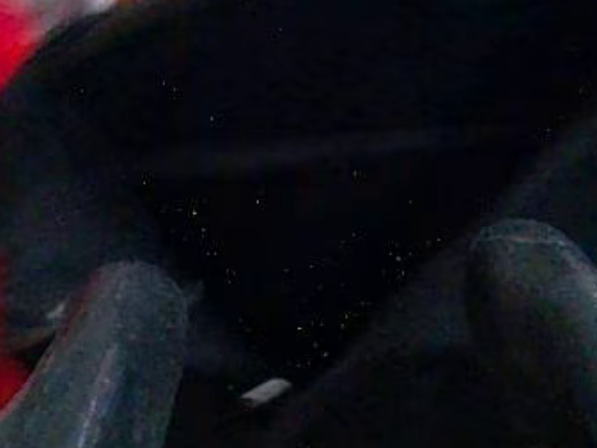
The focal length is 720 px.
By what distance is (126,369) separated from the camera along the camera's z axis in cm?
7.3

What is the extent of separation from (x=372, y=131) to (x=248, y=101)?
39 mm

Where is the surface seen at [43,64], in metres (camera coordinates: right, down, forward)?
(-0.078, -0.049, 0.217)

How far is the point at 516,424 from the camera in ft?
0.265

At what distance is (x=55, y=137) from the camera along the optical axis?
0.728 ft

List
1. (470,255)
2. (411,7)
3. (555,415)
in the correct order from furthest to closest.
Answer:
(411,7), (470,255), (555,415)

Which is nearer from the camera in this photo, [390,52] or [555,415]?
[555,415]

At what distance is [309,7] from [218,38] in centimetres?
2.8

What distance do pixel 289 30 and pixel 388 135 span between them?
44 mm

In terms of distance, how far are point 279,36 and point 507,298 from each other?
0.457ft

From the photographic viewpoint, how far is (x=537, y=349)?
0.262 ft

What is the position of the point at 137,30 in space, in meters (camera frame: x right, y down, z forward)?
(-0.048, -0.057, 0.210)

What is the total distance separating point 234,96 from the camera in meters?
0.220

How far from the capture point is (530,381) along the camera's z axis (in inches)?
3.11

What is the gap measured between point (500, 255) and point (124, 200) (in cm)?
16.2

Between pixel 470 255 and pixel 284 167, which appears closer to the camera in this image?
pixel 470 255

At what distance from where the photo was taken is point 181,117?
0.738ft

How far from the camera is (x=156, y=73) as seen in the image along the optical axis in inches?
8.54

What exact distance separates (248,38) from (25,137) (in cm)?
7.6

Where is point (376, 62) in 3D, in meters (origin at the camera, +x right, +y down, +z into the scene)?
(0.023, -0.047, 0.211)

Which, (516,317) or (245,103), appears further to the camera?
(245,103)

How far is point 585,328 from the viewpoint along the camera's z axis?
0.076 meters

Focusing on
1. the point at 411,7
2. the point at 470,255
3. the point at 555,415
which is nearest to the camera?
the point at 555,415
